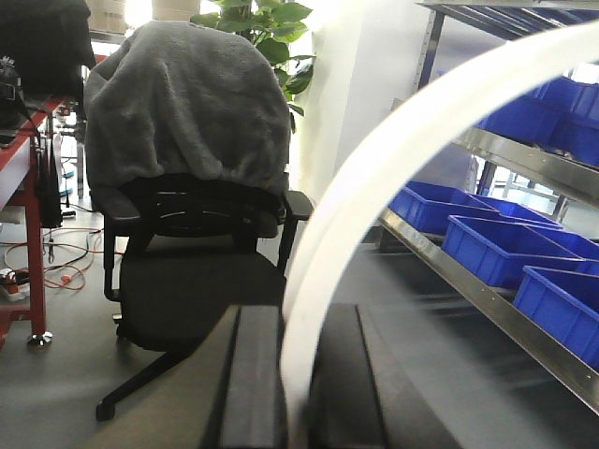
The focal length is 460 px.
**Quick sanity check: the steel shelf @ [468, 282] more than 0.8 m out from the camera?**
Yes.

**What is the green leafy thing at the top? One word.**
Plant

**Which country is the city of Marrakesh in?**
Morocco

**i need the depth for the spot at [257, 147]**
1.55 m.

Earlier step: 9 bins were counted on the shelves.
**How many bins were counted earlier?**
Earlier, 9 bins were counted.

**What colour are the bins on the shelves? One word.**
Blue

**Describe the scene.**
An indoor workspace has a black office chair with a grey cloth draped over its back. Metal shelves holding plastic bins stand on the right, with a leafy plant behind the chair. A curved white object crosses the view close to the camera.

